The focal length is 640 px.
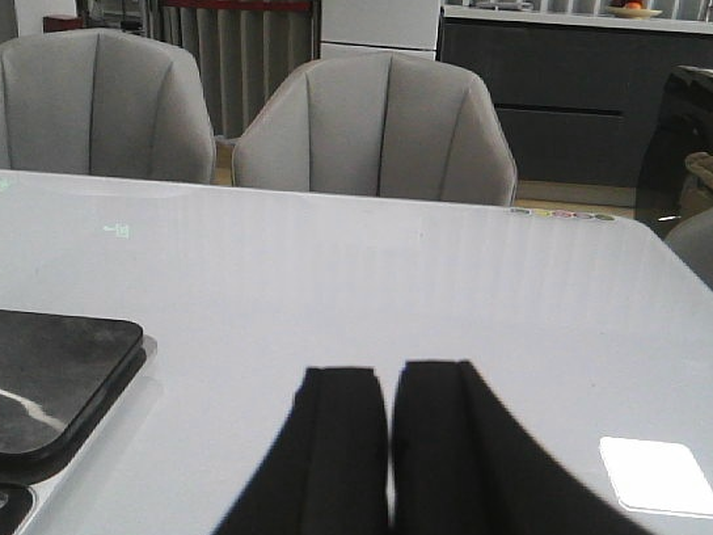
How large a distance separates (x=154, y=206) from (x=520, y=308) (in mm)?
472

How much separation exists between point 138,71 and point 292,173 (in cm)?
33.2

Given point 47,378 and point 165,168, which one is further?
point 165,168

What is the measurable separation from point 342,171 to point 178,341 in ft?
2.29

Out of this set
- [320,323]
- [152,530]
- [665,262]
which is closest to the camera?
[152,530]

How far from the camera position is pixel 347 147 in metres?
1.16

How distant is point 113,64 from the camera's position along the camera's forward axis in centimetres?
116.7

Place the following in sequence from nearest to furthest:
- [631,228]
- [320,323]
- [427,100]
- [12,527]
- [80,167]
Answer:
[12,527]
[320,323]
[631,228]
[427,100]
[80,167]

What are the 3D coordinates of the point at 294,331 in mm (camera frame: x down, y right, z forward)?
(53, -52, 542)

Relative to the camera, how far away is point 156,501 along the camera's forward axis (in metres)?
0.37

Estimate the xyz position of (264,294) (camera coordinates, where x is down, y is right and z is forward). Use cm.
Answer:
(2.5, -8.6, 60.3)

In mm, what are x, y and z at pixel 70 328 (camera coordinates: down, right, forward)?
(41, -197, 455)

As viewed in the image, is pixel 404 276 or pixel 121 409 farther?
pixel 404 276

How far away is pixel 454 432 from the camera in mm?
98

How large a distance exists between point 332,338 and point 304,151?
67.1cm

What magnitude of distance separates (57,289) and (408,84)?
0.74 m

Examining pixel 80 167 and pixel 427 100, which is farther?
pixel 80 167

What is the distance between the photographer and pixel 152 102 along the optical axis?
1.14 metres

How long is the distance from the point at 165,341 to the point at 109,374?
0.366 feet

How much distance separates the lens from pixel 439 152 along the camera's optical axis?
1120 millimetres

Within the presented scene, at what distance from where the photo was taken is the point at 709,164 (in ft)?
5.11

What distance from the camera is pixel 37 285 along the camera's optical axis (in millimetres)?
599

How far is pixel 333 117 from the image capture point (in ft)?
3.78
